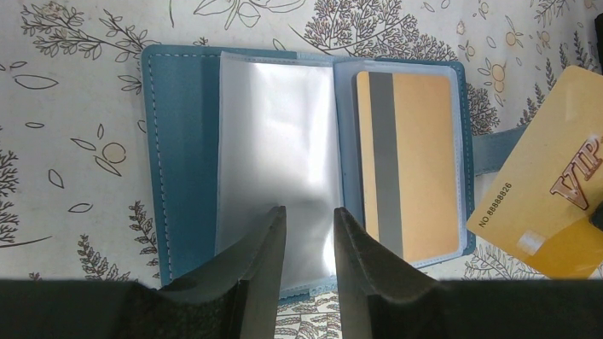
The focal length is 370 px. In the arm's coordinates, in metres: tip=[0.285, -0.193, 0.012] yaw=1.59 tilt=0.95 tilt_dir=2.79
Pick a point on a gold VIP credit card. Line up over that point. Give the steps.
Gold VIP credit card: at (575, 186)
Going straight down, the gripper lands at: (305, 213)
Error right in the image ~ 0.102 m
Error up in the image ~ 0.011 m
Image right, in the arm's axes = (cos(yaw), sin(yaw)) = (cos(1.59), sin(1.59)) = (-0.019, 1.000)
Image up, in the arm's axes = (-sin(yaw), cos(yaw)) = (-1.000, -0.019)
Move = error right * image right + error up * image up = 0.102 * (-0.019, 1.000) + 0.011 * (-1.000, -0.019) = (-0.013, 0.102) m
New position = tip + move = (0.285, -0.193) + (-0.013, 0.102) = (0.272, -0.091) m
Length of the move = sqrt((-0.013)**2 + 0.102**2) = 0.103 m
Lined up before moving (within 0.02 m)? 0.103 >= 0.02, so no
